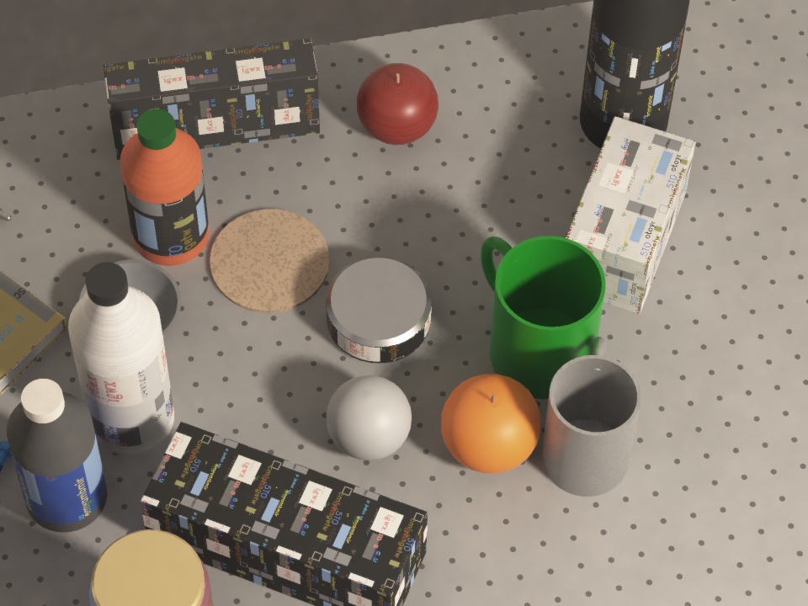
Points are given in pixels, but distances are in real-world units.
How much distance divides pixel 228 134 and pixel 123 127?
3.60 inches

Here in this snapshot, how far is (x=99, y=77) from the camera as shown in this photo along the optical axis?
271.6 centimetres

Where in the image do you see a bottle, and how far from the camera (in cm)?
(121, 363), 181.2 cm

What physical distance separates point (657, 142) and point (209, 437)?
444 mm

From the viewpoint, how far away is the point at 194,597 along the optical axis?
5.688 feet

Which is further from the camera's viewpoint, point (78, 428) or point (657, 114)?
point (657, 114)

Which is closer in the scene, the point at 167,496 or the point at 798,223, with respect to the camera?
the point at 167,496

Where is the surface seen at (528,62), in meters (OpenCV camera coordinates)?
(0.108, -0.209, 2.137)

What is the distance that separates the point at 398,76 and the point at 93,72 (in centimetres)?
75.2

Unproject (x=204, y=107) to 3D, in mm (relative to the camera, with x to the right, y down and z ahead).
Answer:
(-165, -162, 2036)

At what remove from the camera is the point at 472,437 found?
1.881 meters

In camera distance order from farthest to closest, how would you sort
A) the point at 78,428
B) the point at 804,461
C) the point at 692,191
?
the point at 692,191 → the point at 804,461 → the point at 78,428

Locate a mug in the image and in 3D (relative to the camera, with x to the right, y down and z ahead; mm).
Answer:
[544,299], at (114, -3, 1993)

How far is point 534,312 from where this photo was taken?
2.003m

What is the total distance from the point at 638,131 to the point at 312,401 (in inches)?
13.60

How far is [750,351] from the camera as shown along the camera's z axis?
1.991 meters

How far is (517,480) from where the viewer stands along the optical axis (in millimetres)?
1930

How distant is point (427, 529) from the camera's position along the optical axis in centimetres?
190.8

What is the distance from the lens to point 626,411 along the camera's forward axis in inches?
74.96
